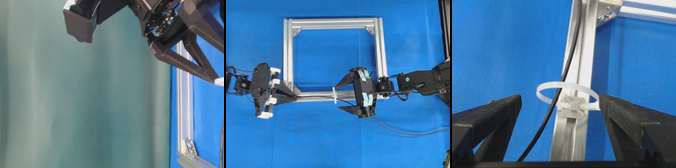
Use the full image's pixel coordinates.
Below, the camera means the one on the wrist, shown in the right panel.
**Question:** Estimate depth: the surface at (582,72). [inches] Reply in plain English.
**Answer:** Roughly 9.0 inches.

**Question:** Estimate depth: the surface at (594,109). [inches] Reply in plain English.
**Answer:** Roughly 7.8 inches.

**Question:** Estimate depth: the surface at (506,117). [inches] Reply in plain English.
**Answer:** Roughly 5.2 inches.

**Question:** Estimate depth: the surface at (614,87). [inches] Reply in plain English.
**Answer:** Roughly 9.9 inches.

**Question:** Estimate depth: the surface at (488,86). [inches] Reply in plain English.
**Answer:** Roughly 9.6 inches.

